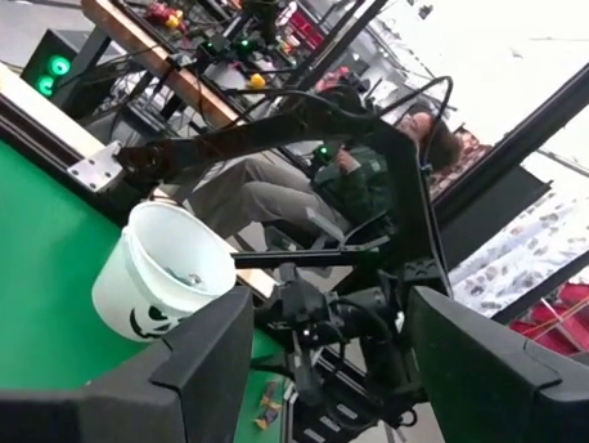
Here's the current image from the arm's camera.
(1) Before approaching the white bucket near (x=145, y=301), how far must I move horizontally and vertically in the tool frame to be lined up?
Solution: Move 0.175 metres to the left and 0.164 metres down.
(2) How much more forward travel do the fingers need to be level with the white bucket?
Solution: About 0.298 metres, forward only.
